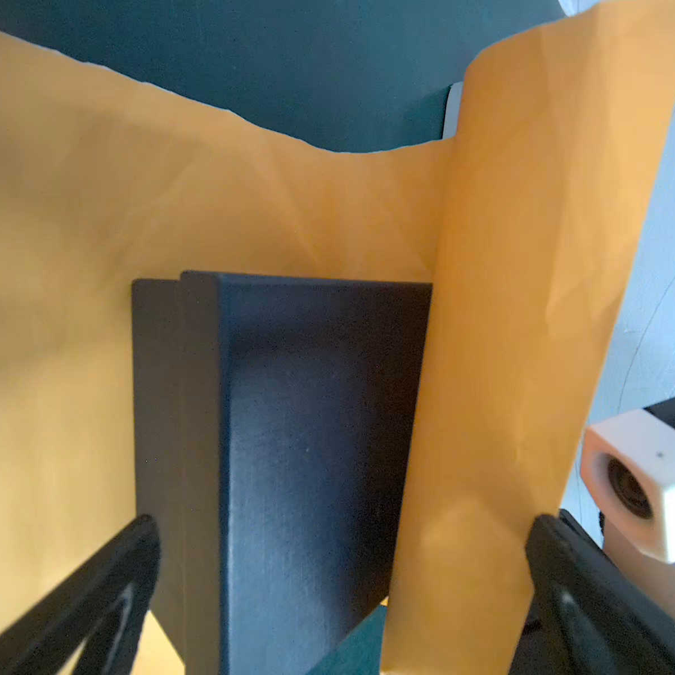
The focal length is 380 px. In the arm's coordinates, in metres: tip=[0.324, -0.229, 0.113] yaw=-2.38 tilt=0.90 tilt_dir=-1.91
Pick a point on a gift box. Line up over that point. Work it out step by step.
Gift box: at (311, 443)
Spot straight below the gripper: (288, 509)
Offset right in the image ≈ 0.010 m
Offset up in the image ≈ 0.016 m
Image right, in the arm's axes = (cos(yaw), sin(yaw)) = (cos(-2.38), sin(-2.38)) = (-0.724, -0.690)
Image up, in the arm's axes = (-sin(yaw), cos(yaw)) = (0.690, -0.724)
Move = offset right * image right + offset up * image up = 0.010 * (-0.724, -0.690) + 0.016 * (0.690, -0.724) = (0.004, -0.018) m
Target = tip + move = (0.324, -0.229) + (0.004, -0.018) = (0.328, -0.247) m
Distance to move = sqrt(0.004^2 + (-0.018)^2) = 0.018 m
Lined up before the move (within 0.02 m)? 0.018 < 0.02, so yes
